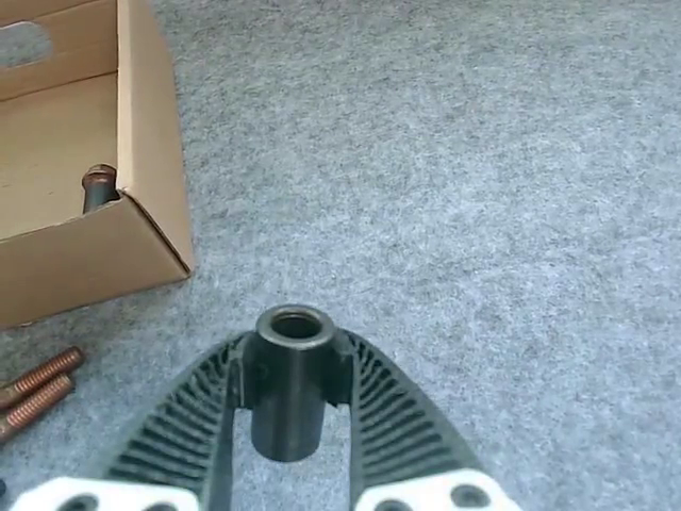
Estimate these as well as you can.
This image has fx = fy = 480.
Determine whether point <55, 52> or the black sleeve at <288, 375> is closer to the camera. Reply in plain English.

Of the black sleeve at <288, 375> and point <55, 52>, the one nearer the lens is the black sleeve at <288, 375>.

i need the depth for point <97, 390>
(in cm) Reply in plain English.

The camera sees point <97, 390> at a depth of 20.8 cm.

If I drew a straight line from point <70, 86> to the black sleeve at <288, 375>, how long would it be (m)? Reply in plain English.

Taking depth into account, point <70, 86> and the black sleeve at <288, 375> are 0.304 m apart.

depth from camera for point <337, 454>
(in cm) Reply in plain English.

Looking through the camera, point <337, 454> is about 18.6 cm away.

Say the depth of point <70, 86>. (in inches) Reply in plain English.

The depth of point <70, 86> is 12.6 in.

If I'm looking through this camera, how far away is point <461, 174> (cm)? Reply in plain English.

The distance from the camera to point <461, 174> is 24.7 cm.

